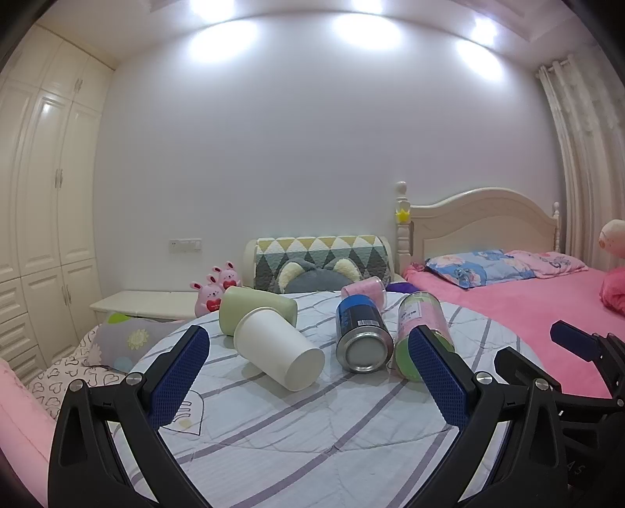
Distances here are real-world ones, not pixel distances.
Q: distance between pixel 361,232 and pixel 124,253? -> around 1.61 metres
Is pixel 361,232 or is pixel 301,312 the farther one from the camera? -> pixel 361,232
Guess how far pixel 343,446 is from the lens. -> around 0.14 metres
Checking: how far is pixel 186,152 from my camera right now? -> around 1.25 metres
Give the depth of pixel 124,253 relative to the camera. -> around 1.36 metres
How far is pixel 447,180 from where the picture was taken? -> around 1.26 metres
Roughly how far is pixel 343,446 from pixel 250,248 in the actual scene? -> around 1.13 metres
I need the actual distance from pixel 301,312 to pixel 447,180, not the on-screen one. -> around 1.34 metres
